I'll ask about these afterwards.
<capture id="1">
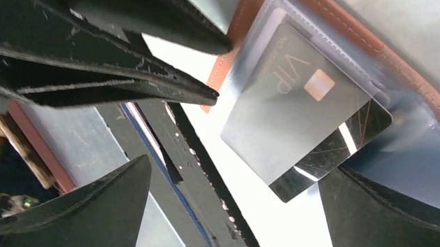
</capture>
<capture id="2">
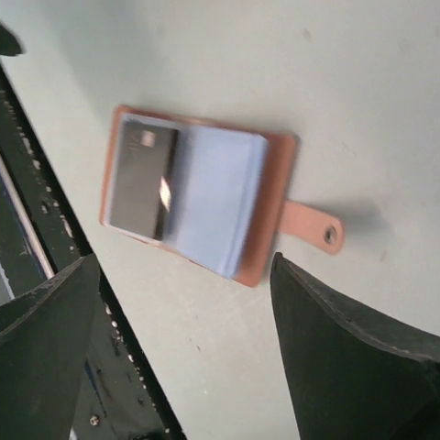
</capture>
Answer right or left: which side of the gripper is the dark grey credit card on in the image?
left

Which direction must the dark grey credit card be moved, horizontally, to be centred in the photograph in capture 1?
left

